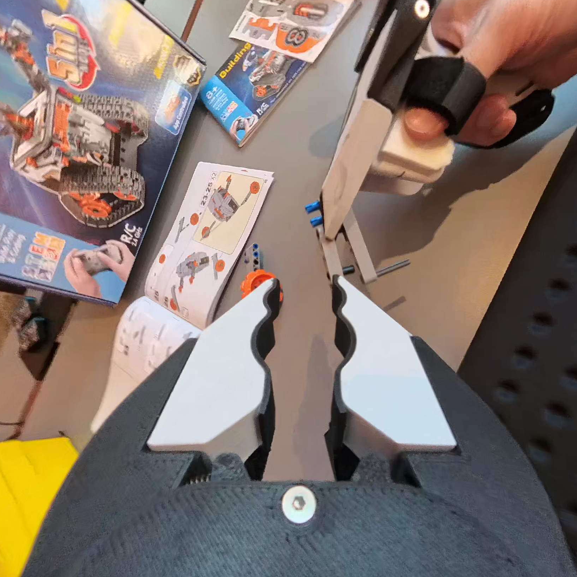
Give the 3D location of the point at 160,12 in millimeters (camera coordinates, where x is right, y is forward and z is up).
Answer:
(-209, 519, 450)

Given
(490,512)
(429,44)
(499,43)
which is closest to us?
(490,512)

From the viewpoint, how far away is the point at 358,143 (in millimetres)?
139

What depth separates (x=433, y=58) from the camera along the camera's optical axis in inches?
5.31

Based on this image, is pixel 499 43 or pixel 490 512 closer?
pixel 490 512

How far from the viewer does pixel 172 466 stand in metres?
0.059

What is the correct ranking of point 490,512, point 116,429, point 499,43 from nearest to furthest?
1. point 490,512
2. point 116,429
3. point 499,43

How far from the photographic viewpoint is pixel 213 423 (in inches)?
2.65

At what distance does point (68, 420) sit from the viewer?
405 mm

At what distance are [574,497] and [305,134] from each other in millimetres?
341

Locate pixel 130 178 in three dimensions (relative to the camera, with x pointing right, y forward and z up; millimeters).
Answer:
(-181, 353, 124)

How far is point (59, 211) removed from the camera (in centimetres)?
32.6

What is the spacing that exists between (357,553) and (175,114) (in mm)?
433

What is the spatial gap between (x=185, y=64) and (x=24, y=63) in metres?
0.150

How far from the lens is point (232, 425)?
66 millimetres

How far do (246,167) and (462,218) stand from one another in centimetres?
23.4

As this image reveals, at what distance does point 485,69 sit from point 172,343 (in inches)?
12.72

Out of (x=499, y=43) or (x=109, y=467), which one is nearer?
(x=109, y=467)

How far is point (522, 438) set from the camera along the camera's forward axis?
5.73 inches

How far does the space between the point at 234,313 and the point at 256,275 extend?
0.152m

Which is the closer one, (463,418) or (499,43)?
(463,418)

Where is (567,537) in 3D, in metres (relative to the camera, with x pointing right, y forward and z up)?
(0.143, 0.127, -0.128)

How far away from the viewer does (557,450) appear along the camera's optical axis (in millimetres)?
137
